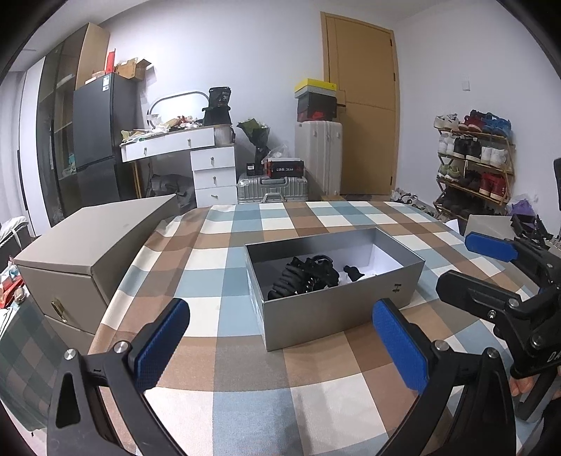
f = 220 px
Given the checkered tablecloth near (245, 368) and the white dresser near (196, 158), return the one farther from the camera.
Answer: the white dresser
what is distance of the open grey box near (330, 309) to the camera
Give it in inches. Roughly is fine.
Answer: 7 in
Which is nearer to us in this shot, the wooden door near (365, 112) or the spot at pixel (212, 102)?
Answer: the spot at pixel (212, 102)
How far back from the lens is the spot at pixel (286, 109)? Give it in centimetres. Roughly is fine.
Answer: 175 cm
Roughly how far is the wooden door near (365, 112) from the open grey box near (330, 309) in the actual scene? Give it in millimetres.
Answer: 2345 mm
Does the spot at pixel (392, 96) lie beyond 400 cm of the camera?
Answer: no
